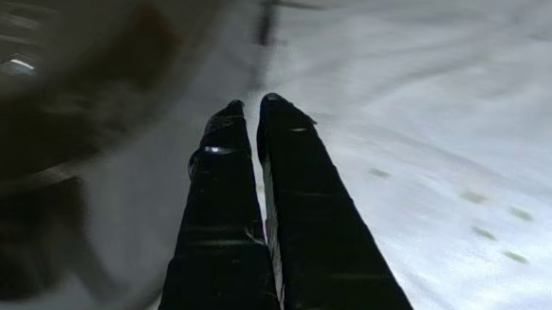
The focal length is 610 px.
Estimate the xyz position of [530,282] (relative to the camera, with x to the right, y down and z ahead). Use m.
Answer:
(0.146, 0.074, 0.370)

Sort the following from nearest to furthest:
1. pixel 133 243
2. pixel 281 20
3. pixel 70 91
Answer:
pixel 70 91 < pixel 133 243 < pixel 281 20

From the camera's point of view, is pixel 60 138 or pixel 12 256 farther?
pixel 12 256

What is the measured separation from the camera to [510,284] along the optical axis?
1.212 ft

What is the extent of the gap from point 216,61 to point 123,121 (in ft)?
0.27

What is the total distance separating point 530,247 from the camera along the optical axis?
1.281 feet

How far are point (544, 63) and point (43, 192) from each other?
445 millimetres

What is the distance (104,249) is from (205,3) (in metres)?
0.12

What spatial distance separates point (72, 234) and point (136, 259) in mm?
42

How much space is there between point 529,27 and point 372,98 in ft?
0.56

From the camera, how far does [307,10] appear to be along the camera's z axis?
0.56 meters

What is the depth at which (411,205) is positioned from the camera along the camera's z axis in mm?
408

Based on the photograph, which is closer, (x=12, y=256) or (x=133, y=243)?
(x=12, y=256)

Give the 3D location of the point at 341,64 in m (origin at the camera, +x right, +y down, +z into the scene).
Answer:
(0.051, -0.073, 0.503)

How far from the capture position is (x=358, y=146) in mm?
443

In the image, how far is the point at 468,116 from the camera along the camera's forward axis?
48.2 cm

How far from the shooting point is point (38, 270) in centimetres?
25.0

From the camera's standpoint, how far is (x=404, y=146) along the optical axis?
0.45m

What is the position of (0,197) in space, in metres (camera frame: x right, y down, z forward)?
(-0.100, 0.015, 0.212)

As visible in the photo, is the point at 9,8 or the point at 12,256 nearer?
the point at 9,8

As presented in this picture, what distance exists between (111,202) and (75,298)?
0.204 ft

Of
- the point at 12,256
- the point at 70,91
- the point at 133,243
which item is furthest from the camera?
the point at 133,243

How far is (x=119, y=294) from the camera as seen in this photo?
28.7 cm
